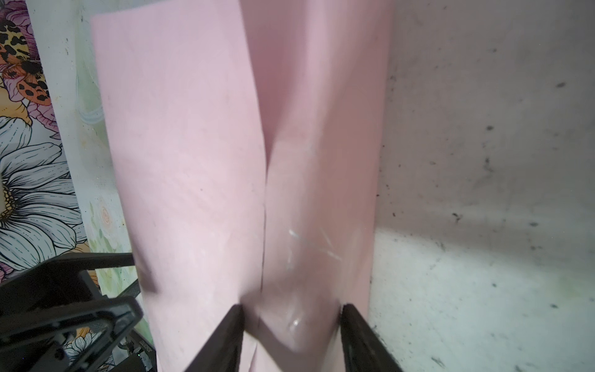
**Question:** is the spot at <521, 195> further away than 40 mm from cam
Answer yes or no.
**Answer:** Yes.

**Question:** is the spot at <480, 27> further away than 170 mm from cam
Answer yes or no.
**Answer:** No.

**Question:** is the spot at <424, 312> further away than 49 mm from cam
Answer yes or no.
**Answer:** Yes.

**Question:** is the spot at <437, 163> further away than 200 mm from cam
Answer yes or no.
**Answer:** No.

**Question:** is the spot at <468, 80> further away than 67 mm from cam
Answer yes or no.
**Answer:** Yes.

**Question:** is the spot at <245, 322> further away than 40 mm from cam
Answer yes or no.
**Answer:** Yes.

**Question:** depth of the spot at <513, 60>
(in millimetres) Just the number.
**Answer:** 86

